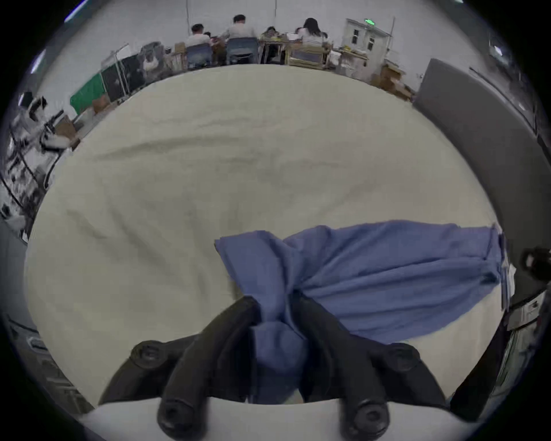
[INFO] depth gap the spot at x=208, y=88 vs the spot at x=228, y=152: 19 cm
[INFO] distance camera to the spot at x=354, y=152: 25 cm
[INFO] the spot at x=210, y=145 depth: 23 cm
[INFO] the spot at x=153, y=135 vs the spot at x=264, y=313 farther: the spot at x=153, y=135
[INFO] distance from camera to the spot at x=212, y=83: 45 cm
